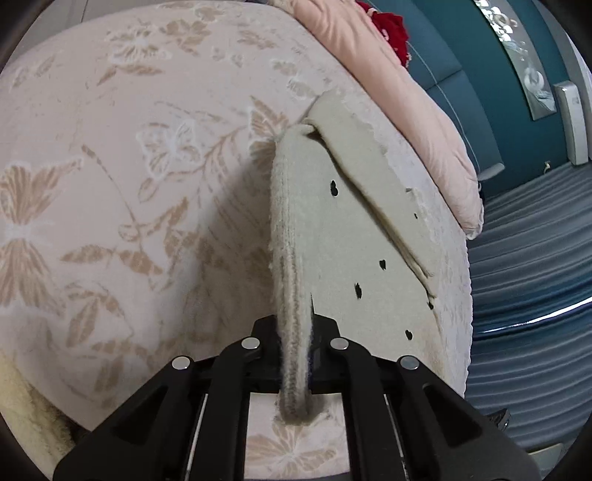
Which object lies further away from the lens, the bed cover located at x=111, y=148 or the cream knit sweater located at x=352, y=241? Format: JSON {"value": "cream knit sweater"}
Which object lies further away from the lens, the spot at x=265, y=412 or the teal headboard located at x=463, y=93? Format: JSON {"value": "teal headboard located at x=463, y=93"}
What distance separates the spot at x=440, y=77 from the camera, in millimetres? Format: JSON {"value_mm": 1092}
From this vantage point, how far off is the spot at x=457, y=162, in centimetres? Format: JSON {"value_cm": 106.7}
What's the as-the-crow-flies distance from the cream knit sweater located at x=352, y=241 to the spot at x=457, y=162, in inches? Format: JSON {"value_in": 50.4}
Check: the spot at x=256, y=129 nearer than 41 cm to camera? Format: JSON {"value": true}
